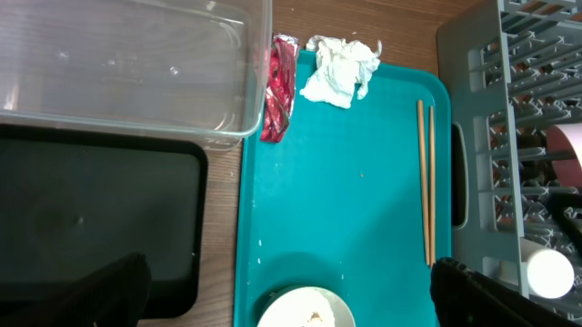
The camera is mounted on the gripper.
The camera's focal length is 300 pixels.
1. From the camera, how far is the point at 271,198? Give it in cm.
37.8 centimeters
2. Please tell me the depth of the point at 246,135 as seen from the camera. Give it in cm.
27.5 centimeters
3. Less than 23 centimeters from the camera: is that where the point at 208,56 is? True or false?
false
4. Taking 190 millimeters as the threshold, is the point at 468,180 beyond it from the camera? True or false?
true
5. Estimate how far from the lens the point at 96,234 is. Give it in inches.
12.8 inches
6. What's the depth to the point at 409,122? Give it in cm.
44.3 centimeters
